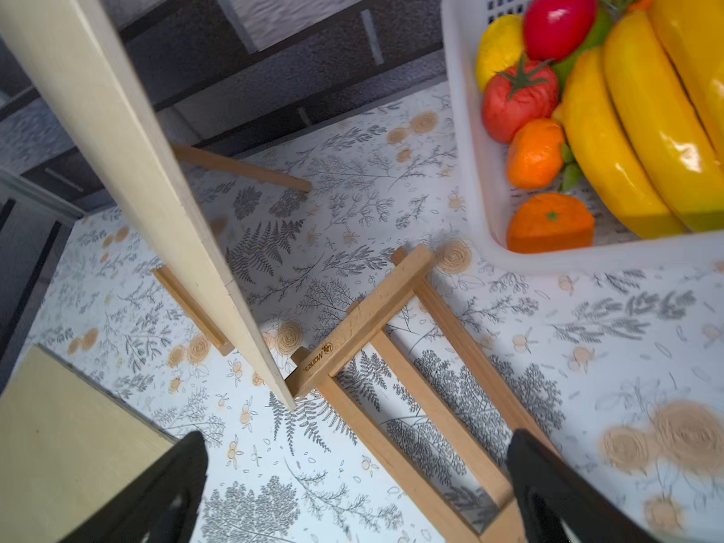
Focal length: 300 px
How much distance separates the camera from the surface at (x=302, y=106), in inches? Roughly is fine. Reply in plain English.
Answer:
The distance from the camera to the surface at (x=302, y=106) is 21 inches.
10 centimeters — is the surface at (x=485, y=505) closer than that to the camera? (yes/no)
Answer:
no
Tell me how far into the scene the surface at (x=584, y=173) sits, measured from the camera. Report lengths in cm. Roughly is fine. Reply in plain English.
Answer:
In camera coordinates, the surface at (x=584, y=173) has a depth of 30 centimeters.
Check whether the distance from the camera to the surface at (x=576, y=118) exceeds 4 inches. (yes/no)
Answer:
yes
